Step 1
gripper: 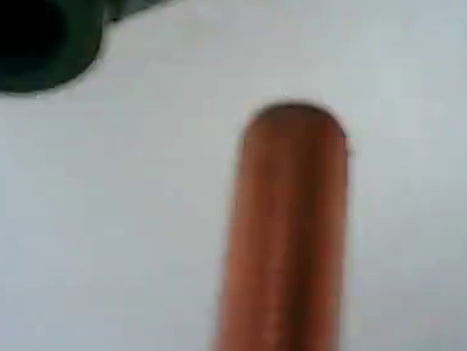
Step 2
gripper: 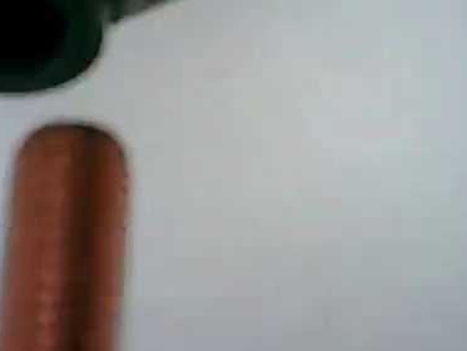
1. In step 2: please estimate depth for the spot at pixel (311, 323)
About 233mm.
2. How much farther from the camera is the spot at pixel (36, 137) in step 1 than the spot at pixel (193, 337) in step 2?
36mm.
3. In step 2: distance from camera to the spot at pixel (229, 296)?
About 234mm.
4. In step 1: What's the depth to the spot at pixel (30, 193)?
About 243mm.
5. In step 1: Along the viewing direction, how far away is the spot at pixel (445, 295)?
About 254mm.
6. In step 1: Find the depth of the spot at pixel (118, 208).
About 247mm.
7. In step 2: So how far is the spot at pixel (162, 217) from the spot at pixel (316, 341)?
About 83mm.
